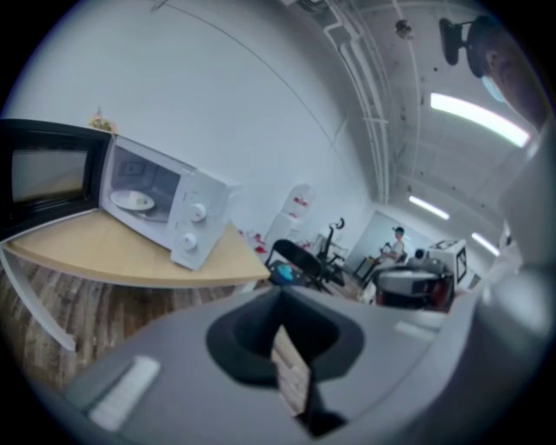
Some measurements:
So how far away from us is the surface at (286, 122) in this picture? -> 1.24 m
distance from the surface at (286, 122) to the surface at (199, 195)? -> 1.47 m
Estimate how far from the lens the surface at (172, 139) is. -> 0.73 m
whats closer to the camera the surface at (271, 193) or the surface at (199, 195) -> the surface at (199, 195)
